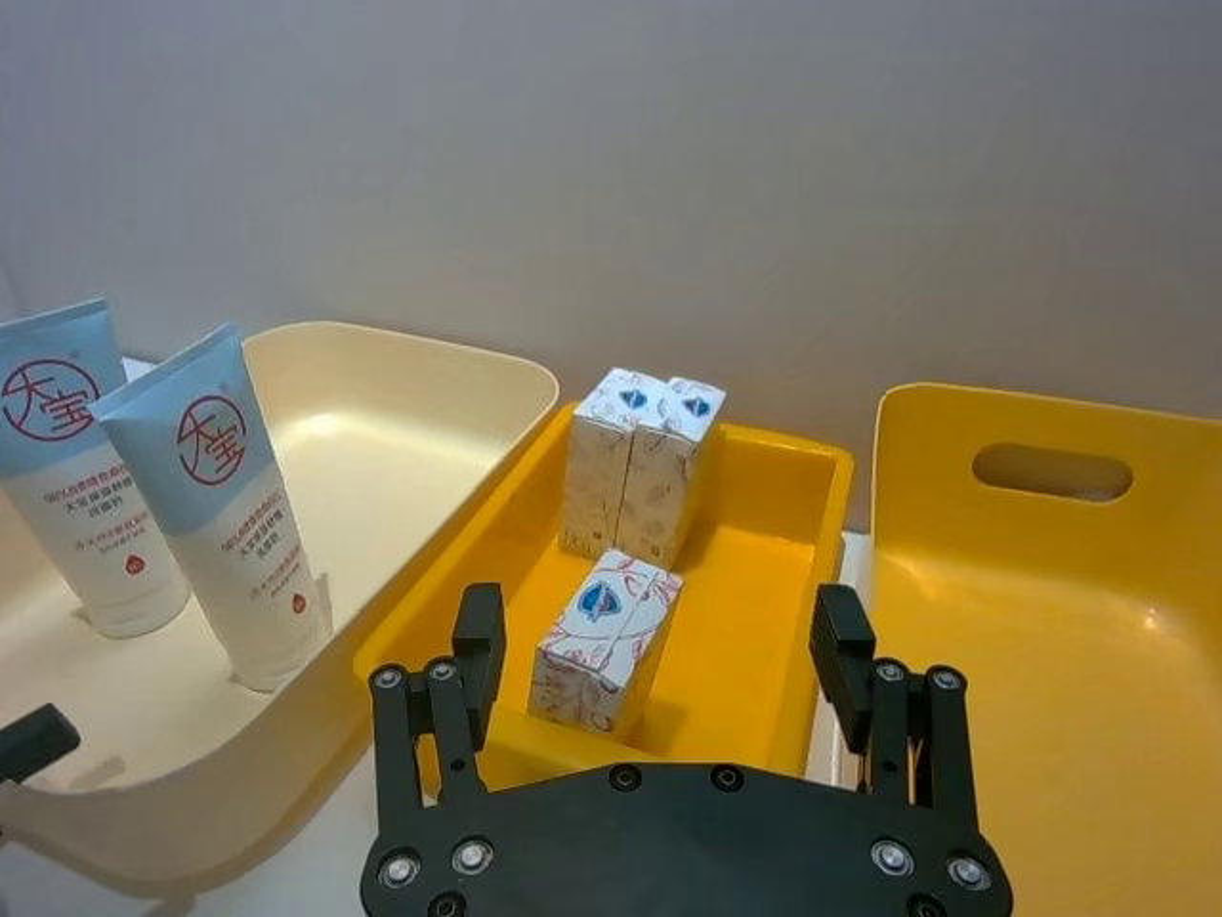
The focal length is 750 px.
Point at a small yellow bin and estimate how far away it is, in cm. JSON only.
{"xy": [732, 698], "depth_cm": 37.7}
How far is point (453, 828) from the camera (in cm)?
11.4
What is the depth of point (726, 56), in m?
0.373
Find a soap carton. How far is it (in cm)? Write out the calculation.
Location: (600, 654)
Edges: (574, 725), (630, 559)
Span in pixels = √((630 − 574)² + (725 − 559)²) = 175 px
True span ≈ 6.7 cm
Distance = focal length × true span ÷ span in pixels = 750 × 6.7 ÷ 175 = 28.7 cm
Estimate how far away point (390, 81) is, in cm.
44.8
